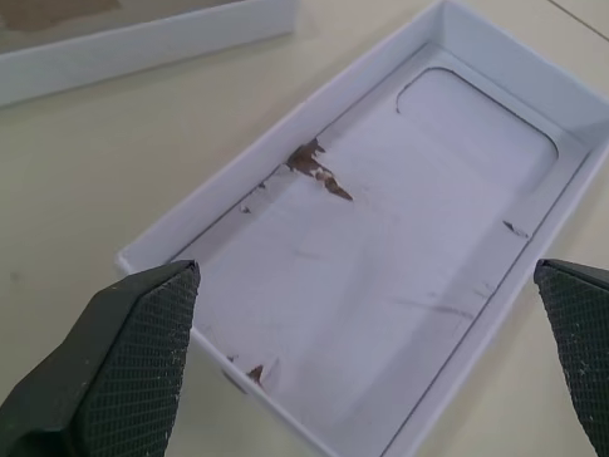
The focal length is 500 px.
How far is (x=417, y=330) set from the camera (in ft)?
0.569

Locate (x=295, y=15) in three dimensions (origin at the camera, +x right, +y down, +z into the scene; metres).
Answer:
(-0.004, -0.100, 0.235)

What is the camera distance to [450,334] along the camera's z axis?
0.173 m

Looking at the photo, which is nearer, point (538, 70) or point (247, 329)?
point (247, 329)

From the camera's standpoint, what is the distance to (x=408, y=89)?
0.235m

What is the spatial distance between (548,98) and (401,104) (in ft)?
0.226

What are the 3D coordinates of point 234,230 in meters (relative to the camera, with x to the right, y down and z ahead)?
(-0.026, 0.001, 0.185)

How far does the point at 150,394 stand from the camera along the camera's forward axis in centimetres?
7.5

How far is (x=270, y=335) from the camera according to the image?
0.166 metres

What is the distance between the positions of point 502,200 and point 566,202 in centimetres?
2.7

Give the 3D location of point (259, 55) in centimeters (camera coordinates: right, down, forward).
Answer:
(-2.1, -8.0, 23.3)

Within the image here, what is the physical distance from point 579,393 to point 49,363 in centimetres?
8.5

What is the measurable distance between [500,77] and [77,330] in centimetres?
22.4

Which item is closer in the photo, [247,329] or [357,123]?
[247,329]

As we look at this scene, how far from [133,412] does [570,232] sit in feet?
0.644

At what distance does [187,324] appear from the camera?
0.309 feet

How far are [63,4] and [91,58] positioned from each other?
54 mm

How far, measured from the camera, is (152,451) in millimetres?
74

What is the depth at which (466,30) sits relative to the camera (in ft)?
0.765

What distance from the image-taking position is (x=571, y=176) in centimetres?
22.2

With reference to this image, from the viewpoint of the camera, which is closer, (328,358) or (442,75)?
(328,358)
